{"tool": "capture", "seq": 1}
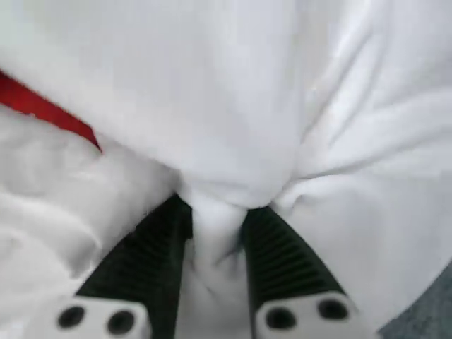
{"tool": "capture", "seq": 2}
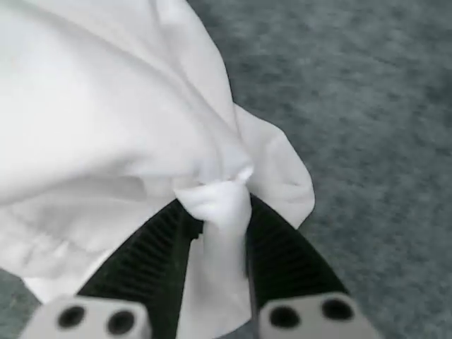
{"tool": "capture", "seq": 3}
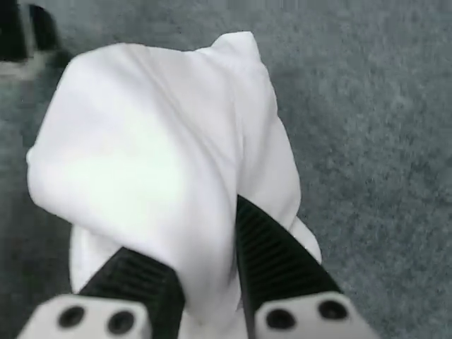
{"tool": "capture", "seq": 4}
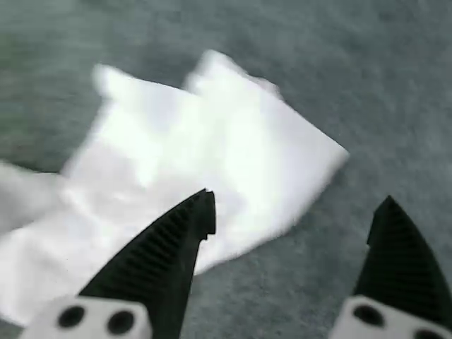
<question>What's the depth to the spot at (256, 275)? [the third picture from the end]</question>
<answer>0.090 m</answer>
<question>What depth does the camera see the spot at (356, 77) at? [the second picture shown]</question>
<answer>0.135 m</answer>
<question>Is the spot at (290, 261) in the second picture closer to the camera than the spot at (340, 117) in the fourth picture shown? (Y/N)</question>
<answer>Y</answer>
